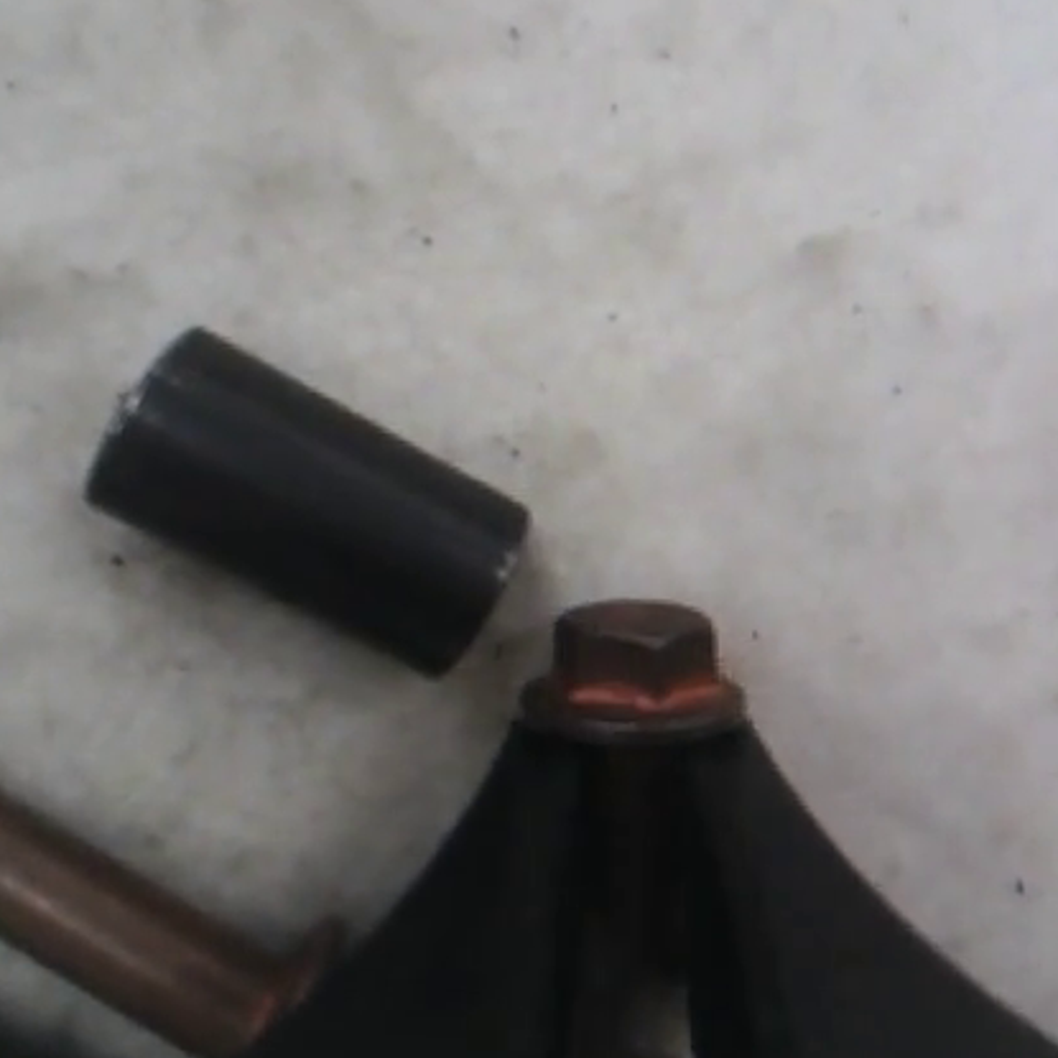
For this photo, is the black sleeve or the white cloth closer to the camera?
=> The black sleeve
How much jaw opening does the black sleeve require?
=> 16 mm
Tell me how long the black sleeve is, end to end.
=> 33 mm
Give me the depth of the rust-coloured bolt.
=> 105 mm
